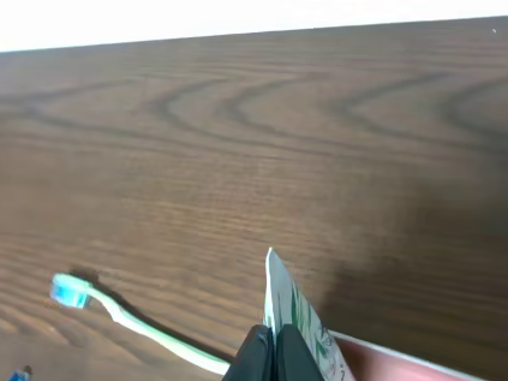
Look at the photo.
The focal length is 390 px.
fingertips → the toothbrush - 11.8 inches.
